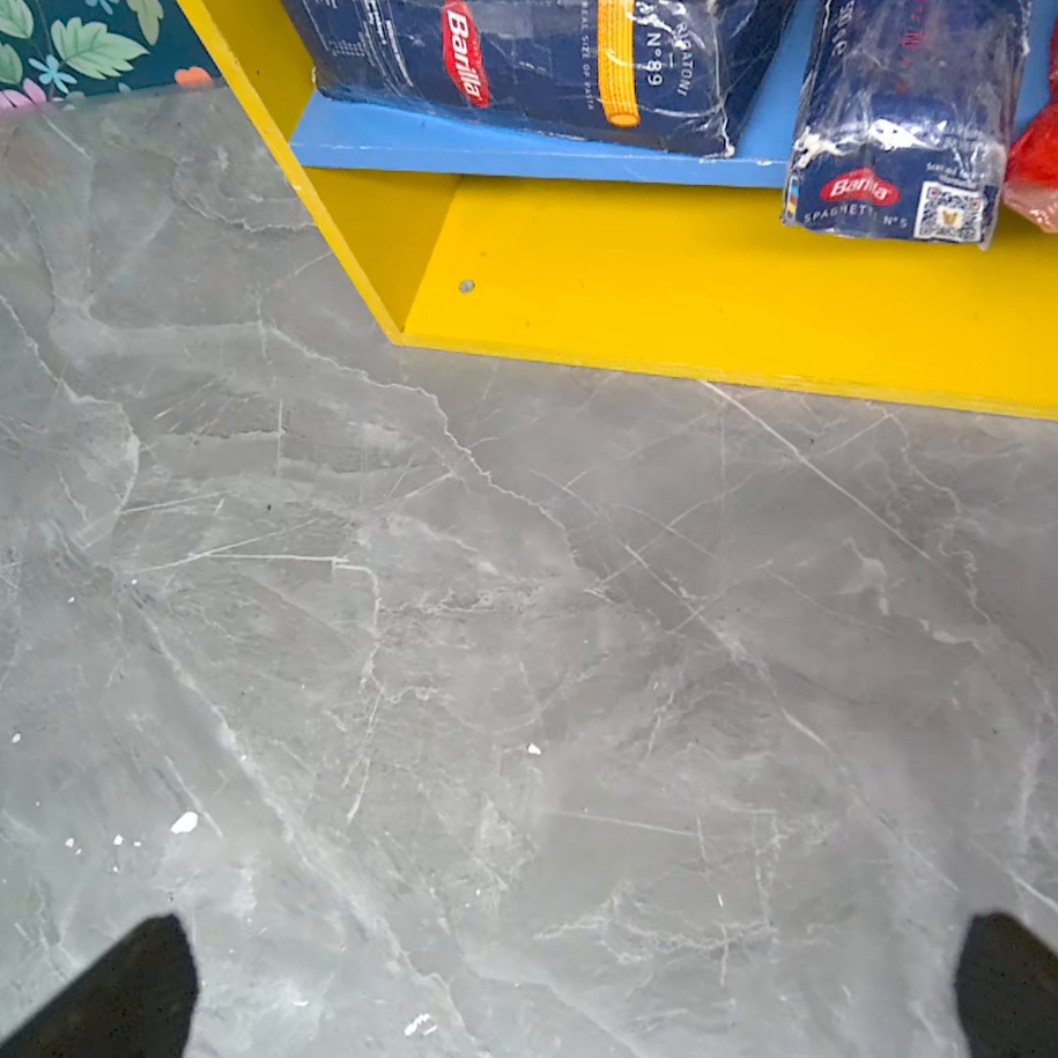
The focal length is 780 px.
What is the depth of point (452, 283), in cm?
47.2
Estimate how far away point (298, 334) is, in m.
0.497
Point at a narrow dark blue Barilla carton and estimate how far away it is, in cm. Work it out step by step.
Pixel: (901, 149)
Opposite edges: (822, 16), (1025, 51)
Span in pixels = √((1025 − 822)² + (51 − 16)²) = 206 px
Physical span ≈ 6.1 cm
Depth = focal length × physical span ÷ span in pixels = 780 × 6.1 ÷ 206 = 23.1 cm
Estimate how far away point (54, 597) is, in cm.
44.9
